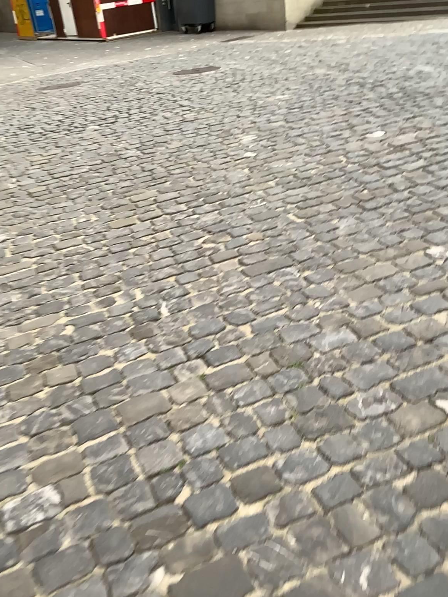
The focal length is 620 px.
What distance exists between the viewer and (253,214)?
3703 mm

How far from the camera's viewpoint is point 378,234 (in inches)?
127

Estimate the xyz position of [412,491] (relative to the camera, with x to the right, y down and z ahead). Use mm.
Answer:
(523, 535, 1696)

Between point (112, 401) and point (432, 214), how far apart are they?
207 centimetres

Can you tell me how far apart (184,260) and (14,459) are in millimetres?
1476

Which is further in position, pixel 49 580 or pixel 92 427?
pixel 92 427

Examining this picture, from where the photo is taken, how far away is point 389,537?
158 cm

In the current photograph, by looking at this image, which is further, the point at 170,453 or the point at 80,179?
the point at 80,179

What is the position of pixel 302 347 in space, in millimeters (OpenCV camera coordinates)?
(307, 189, 2385)

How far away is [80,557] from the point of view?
64.9 inches

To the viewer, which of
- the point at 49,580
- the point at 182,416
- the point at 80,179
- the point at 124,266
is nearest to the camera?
the point at 49,580

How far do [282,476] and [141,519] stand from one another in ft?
1.40

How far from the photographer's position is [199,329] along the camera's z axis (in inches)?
102

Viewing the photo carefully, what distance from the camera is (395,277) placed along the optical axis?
9.12 feet

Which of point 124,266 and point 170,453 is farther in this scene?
point 124,266

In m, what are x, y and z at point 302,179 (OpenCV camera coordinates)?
(0.53, -0.80, 4.18)

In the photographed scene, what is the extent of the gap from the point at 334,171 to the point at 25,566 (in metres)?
3.31

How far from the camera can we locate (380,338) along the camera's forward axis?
2.37 meters

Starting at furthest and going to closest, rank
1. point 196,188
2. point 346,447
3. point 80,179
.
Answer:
1. point 80,179
2. point 196,188
3. point 346,447

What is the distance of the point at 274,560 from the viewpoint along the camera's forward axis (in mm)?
1553

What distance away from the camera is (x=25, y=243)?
3.77m

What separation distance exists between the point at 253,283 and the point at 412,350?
2.83 feet

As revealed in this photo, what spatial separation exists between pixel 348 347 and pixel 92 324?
3.74 ft
